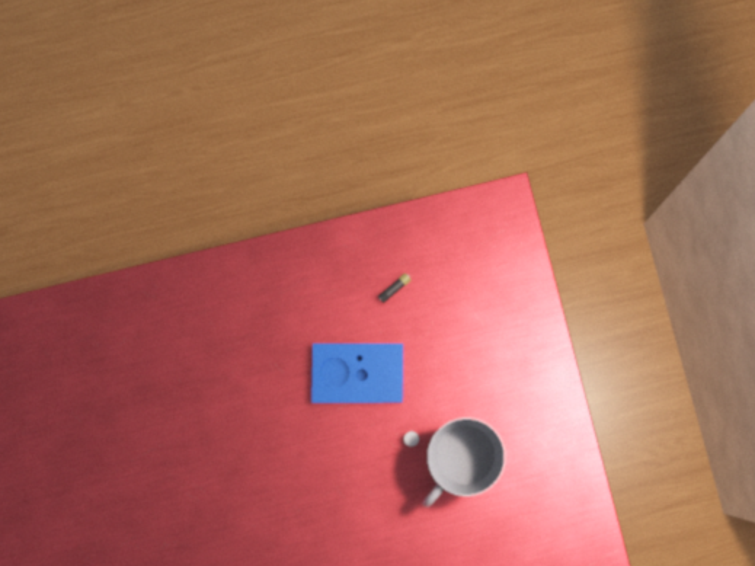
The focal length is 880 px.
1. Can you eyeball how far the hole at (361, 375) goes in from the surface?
~14 millimetres
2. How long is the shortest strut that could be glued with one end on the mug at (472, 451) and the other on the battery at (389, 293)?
~192 millimetres
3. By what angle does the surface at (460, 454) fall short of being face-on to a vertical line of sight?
~0 deg
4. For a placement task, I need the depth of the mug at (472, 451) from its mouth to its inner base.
~101 millimetres
